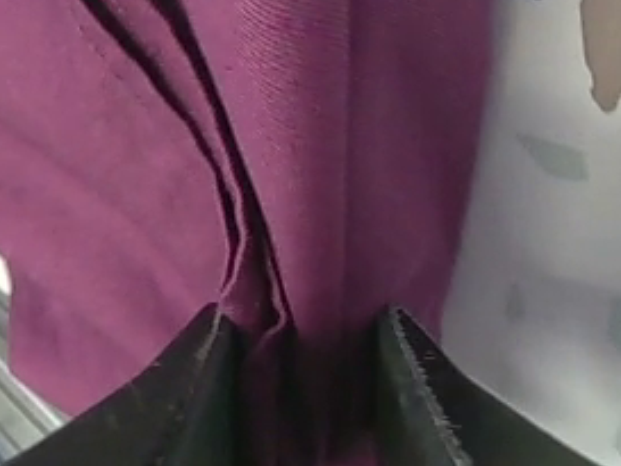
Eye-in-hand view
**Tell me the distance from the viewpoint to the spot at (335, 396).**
About 5.5 inches.

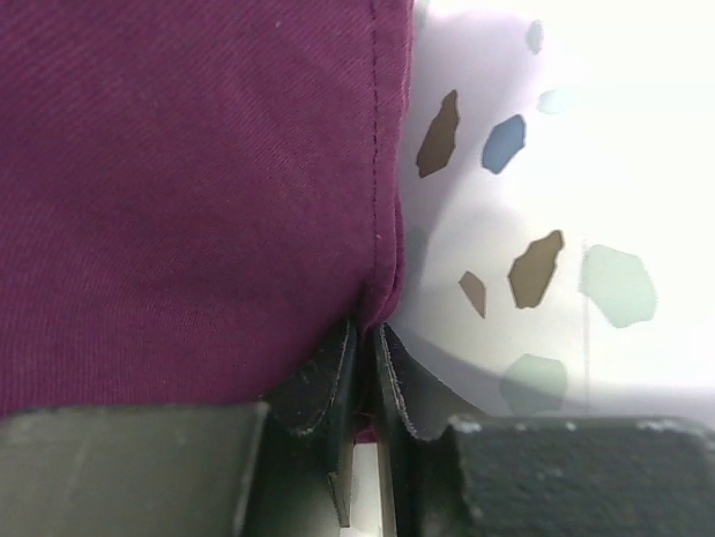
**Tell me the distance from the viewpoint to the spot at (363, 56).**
About 3.3 inches.

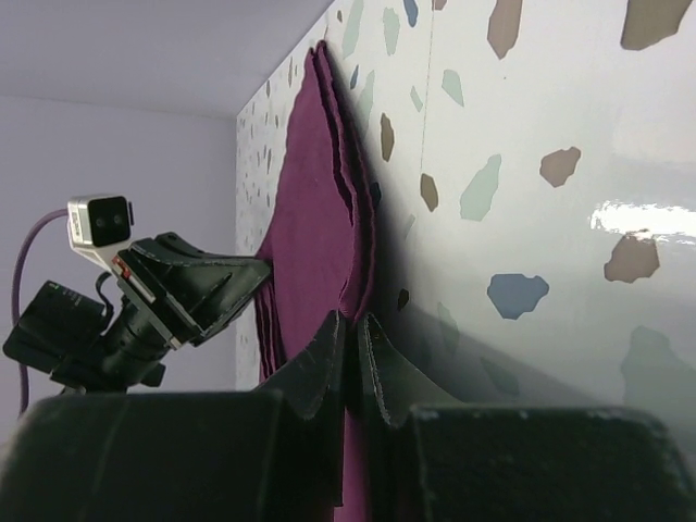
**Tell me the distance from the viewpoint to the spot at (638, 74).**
About 2.8 inches.

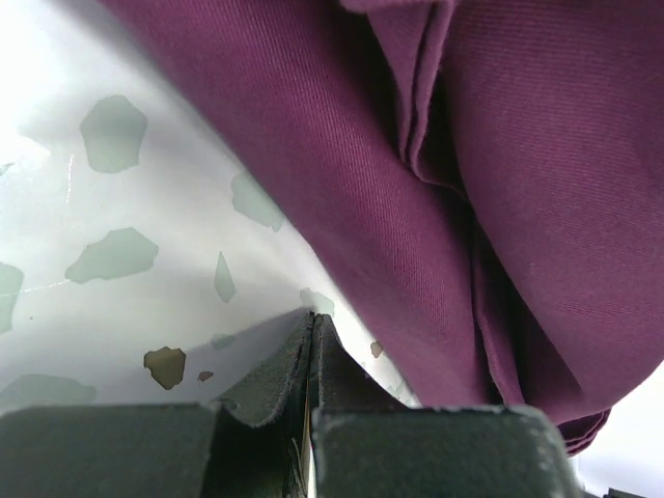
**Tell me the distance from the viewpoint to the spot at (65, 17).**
About 3.4 inches.

